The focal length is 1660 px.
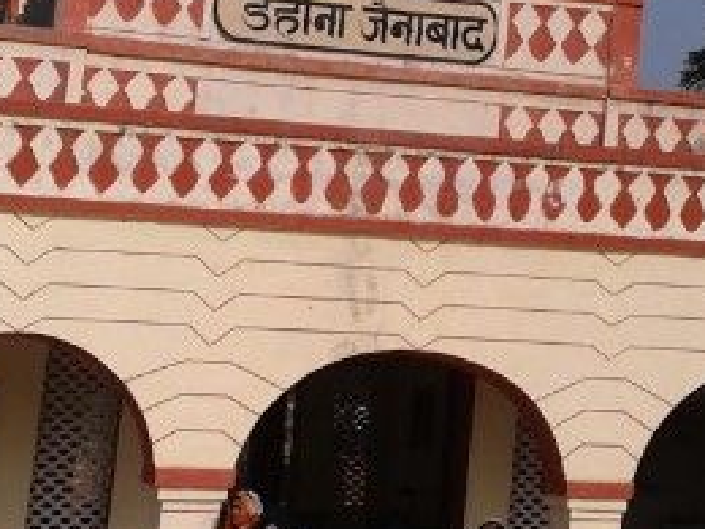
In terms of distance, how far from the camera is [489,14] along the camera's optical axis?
492 inches

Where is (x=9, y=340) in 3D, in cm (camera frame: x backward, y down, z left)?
(-1042, 47, 213)

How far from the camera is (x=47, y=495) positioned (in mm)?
10469

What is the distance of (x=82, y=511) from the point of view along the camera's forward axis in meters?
10.5

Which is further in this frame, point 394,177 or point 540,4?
point 540,4

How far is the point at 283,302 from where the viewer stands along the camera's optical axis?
31.2 ft

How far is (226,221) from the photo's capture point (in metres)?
9.43

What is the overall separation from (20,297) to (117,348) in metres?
0.60

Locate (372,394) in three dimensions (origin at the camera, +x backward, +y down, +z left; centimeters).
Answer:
(-1415, 111, -18)

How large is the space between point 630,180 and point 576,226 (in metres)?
0.46

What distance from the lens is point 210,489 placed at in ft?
30.9

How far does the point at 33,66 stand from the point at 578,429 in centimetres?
466

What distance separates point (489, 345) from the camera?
9.72 metres

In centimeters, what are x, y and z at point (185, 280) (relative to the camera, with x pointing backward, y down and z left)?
(-938, 9, 94)

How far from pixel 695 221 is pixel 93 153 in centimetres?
362

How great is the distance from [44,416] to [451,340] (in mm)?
2688

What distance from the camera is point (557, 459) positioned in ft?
32.2

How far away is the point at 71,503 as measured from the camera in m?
10.5

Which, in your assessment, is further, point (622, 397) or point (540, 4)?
point (540, 4)

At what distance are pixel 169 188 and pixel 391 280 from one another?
139 centimetres

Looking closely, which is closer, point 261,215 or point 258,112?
point 261,215
